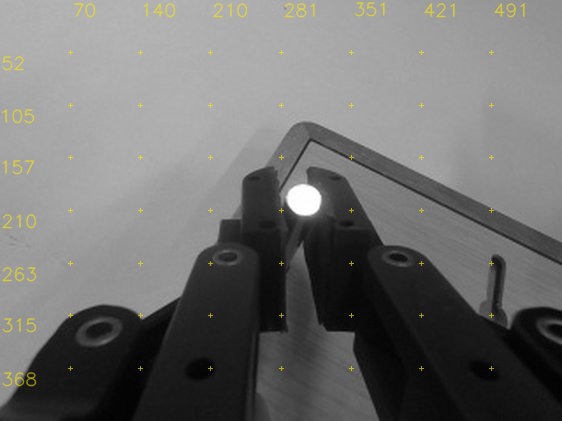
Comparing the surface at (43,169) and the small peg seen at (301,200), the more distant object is the surface at (43,169).
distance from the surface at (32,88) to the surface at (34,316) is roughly 3 inches
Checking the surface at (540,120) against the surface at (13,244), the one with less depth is the surface at (13,244).
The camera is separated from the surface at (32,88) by 5 inches.
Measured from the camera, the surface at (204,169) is 6 inches away.
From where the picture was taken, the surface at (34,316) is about 4 inches away.
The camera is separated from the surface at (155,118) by 6 inches.
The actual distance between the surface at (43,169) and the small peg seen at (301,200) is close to 4 inches.
